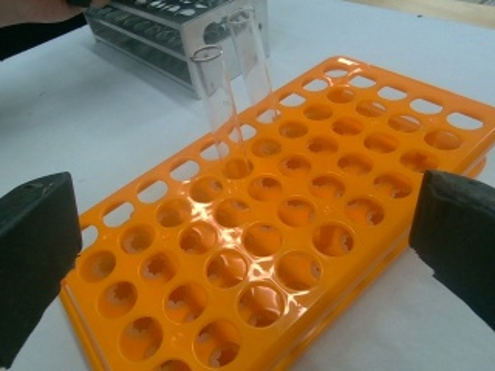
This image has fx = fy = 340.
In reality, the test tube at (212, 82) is 14 millimeters wide.
